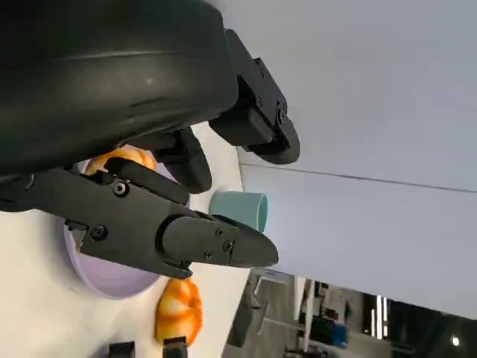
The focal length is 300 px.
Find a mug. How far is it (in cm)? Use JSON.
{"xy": [239, 210], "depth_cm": 53.5}
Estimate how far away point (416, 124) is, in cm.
47.2
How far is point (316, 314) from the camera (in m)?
5.908
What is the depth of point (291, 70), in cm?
50.5
